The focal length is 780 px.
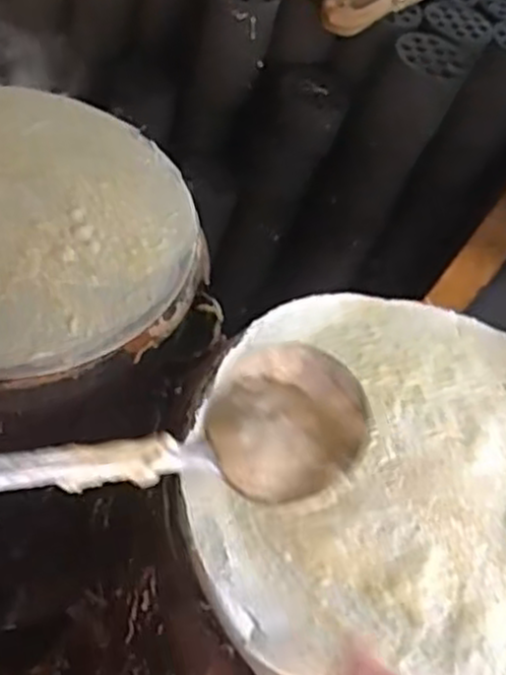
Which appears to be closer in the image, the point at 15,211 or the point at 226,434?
the point at 226,434

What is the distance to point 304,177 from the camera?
1.158 meters

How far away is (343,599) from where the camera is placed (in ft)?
1.775

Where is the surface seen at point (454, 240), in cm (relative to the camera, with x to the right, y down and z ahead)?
(30.4, -15.2, 126.4)

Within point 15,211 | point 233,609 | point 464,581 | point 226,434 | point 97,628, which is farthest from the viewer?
point 97,628

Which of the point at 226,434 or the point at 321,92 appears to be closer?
the point at 226,434

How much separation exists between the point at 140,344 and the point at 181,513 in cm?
16.6

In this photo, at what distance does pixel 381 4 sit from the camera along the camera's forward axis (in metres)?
1.051

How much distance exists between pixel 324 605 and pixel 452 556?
103 millimetres

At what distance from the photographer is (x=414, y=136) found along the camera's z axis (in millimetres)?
1103

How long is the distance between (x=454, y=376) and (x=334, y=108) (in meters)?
0.527

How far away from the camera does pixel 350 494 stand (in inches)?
23.00

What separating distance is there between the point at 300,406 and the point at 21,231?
33.9cm

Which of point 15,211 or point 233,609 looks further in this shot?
point 15,211

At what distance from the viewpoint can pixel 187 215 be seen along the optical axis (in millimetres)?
740

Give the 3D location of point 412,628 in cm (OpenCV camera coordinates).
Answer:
(10.0, 18.9, 54.1)

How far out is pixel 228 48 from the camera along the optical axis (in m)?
1.107

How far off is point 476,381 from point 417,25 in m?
0.607

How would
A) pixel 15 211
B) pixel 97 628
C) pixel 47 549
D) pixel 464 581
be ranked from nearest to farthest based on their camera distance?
pixel 464 581, pixel 15 211, pixel 47 549, pixel 97 628

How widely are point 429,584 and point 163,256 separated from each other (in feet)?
1.115

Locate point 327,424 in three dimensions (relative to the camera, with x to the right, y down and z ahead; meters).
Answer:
(0.039, 0.048, 0.449)

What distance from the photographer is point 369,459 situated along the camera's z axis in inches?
23.92

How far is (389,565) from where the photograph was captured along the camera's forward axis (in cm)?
56.2
